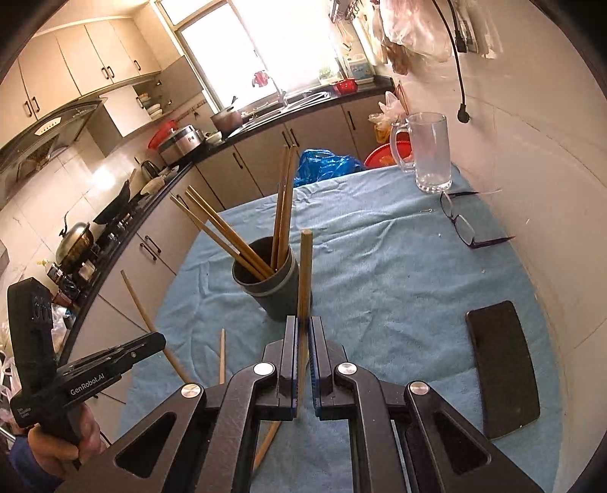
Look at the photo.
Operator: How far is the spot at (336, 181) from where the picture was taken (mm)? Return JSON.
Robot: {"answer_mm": 546}
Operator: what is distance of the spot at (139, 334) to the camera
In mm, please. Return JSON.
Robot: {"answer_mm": 892}
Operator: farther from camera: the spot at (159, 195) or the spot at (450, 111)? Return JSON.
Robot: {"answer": "spot at (159, 195)"}
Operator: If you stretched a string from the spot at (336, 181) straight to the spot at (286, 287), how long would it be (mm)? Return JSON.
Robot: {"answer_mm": 365}
